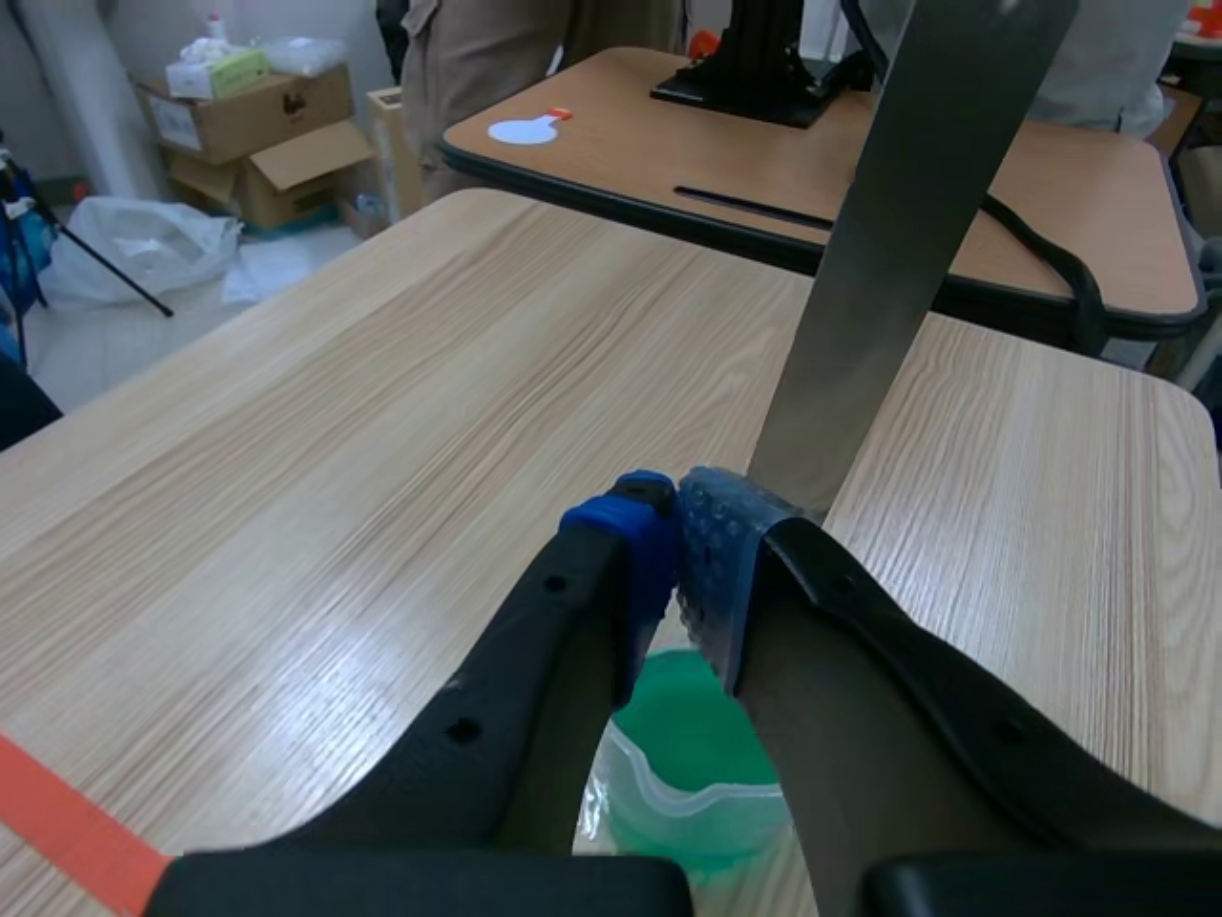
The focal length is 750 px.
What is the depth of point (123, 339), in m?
1.740
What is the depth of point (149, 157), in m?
2.086
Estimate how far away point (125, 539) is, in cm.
36.4
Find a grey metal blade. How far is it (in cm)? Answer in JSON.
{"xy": [974, 58], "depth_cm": 15.0}
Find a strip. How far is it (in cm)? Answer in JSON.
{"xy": [83, 841], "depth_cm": 26.4}
